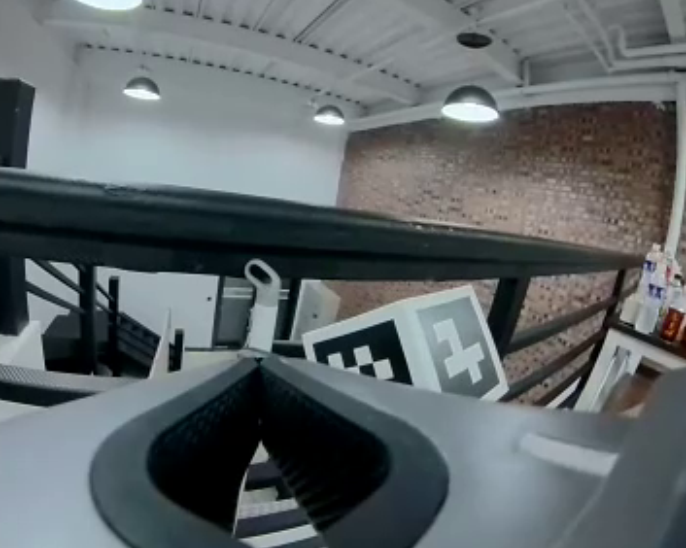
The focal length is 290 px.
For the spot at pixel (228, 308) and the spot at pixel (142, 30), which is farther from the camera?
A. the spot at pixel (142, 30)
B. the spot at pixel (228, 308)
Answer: B
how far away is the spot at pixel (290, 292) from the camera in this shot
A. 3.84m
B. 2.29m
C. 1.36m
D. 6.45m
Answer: D
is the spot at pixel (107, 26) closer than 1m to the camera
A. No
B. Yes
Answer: A
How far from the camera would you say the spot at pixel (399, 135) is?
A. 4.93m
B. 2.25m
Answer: A
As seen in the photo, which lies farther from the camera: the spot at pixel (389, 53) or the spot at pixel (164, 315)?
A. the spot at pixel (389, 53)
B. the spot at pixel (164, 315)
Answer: B
